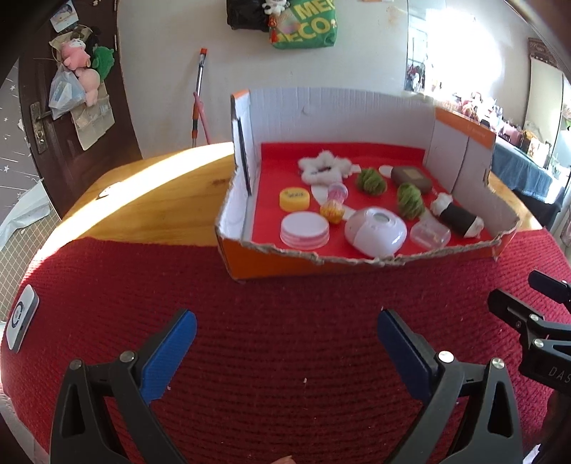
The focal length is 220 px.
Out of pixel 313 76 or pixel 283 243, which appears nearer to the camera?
pixel 283 243

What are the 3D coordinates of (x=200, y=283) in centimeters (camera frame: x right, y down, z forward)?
(-6.6, 2.7, 15.8)

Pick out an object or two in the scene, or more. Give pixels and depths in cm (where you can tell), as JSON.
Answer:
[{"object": "clear small case", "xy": [430, 234]}, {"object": "white remote", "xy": [21, 321]}, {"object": "black-and-white roll", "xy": [459, 218], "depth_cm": 16.7}, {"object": "yellow cap", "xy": [294, 198], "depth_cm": 20.4}, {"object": "cardboard box", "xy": [271, 266], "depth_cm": 13.5}, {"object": "white lid", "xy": [304, 228], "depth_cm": 17.1}]

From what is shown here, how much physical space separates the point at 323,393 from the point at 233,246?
10.0 cm

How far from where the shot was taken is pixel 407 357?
73mm

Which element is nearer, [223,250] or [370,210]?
[223,250]

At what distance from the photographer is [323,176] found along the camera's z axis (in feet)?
0.783

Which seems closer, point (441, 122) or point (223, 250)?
point (223, 250)

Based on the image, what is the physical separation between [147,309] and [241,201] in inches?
4.76

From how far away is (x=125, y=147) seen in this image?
3.379ft

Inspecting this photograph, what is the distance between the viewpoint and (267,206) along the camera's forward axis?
0.215 meters

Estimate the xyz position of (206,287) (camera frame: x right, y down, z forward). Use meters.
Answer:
(-0.060, 0.030, 0.155)

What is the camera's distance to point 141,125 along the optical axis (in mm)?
1049

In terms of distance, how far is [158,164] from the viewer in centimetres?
35.7

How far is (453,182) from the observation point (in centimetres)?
22.5

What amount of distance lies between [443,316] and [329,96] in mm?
268

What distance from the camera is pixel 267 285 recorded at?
0.507ft

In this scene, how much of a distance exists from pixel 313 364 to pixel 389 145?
0.303 meters
